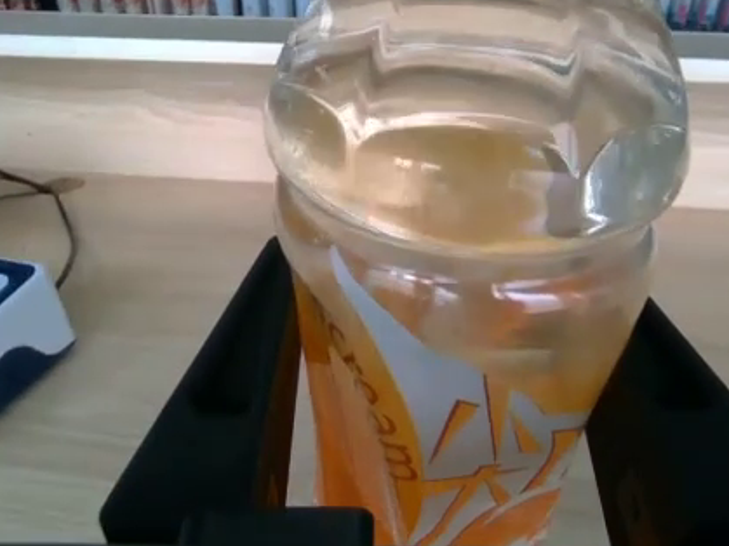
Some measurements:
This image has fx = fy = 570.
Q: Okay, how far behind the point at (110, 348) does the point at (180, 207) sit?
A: 18.0 cm
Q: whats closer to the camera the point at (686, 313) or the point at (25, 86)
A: The point at (686, 313)
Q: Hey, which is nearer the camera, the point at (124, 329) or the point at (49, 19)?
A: The point at (124, 329)
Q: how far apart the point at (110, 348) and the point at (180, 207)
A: 21.7 cm
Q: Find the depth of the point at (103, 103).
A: 63.8 cm
